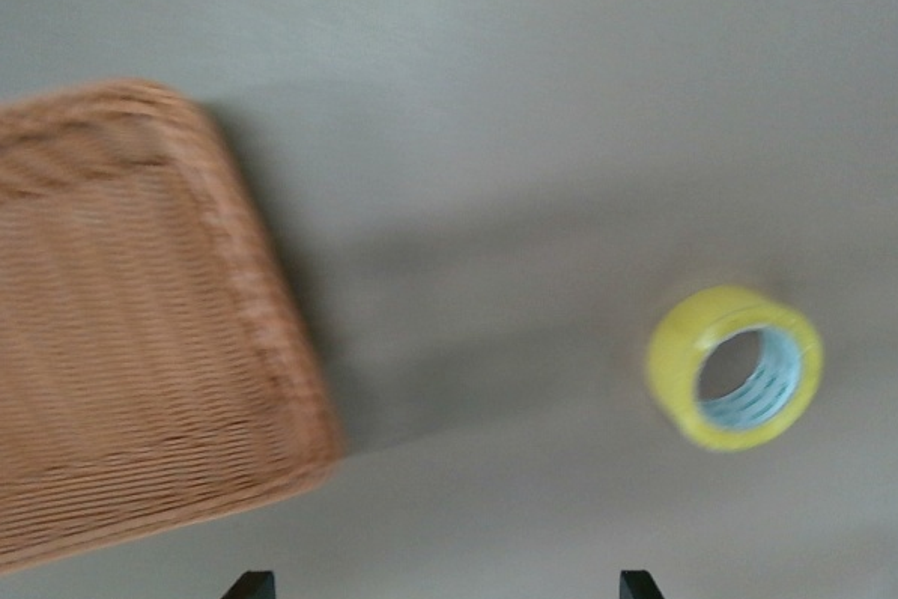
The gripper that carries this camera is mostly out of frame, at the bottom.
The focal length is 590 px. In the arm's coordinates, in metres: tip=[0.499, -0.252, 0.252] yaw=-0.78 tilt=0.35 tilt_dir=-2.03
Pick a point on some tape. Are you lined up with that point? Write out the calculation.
Tape: at (736, 369)
Going straight down, the gripper lands at: (425, 306)
Gap right in the picture ≈ 0.232 m
Gap up in the picture ≈ -0.065 m
Picture right, in the arm's axes = (cos(yaw), sin(yaw)) = (cos(-0.78), sin(-0.78)) = (0.711, -0.703)
Picture up, in the arm's axes = (-sin(yaw), cos(yaw)) = (0.703, 0.711)
Move = gap right · picture right + gap up · picture up = 0.232 · (0.711, -0.703) + (-0.065) · (0.703, 0.711) = (0.119, -0.209) m
New position = tip + move = (0.499, -0.252) + (0.119, -0.209) = (0.618, -0.461) m
Distance to move = √(0.119² + (-0.209)²) = 0.241 m
Lined up (within 0.02 m)? 0.241 ≥ 0.02, so no
